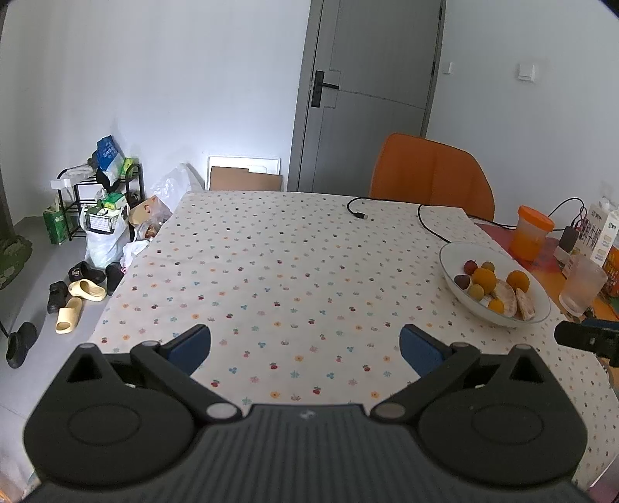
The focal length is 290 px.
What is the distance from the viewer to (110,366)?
2.67 inches

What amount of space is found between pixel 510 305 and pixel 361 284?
8.91 inches

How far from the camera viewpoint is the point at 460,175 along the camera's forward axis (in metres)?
0.860

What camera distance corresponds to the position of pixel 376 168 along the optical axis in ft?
2.595

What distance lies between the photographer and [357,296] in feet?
1.175

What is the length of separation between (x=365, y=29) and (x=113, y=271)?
2052mm

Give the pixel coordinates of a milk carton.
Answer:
(600, 228)

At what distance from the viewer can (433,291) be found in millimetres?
377

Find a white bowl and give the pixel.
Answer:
(451, 267)

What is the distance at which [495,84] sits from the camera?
100.2 centimetres

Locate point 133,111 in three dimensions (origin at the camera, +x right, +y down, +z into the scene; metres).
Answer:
(-1.107, -0.935, 1.398)

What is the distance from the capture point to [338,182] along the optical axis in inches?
72.88

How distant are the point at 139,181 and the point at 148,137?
0.994 feet

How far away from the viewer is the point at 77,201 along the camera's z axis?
5.206 ft

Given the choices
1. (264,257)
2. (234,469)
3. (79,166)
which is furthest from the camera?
(79,166)

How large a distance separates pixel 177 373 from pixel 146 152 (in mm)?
1939

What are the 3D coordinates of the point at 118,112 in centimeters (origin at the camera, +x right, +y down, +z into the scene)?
(-122.0, -94.0, 137.7)

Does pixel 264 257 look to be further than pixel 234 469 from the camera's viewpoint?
Yes

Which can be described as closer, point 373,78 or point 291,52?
point 291,52
